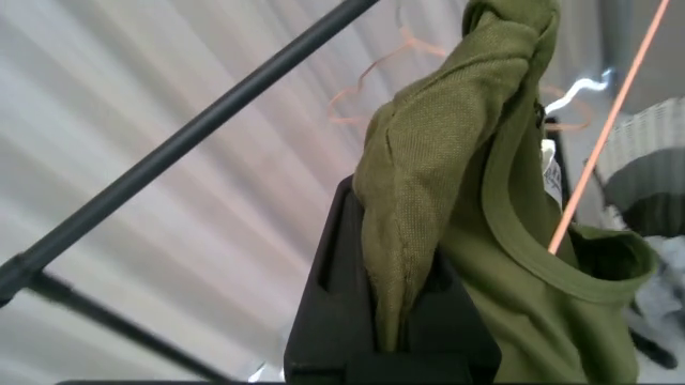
Query: Give the depth of the spot at column 361, row 37 relative to the camera. In cm, please. Leave out the unit.
Result: 109.7
Query: Give the depth of the spot at column 123, row 66 relative to the camera. In cm, please. Leave out the unit.
Result: 84.2
Query: Give the depth of the spot at column 112, row 357 relative to the camera. In cm, please. Leave out the unit.
Result: 117.7
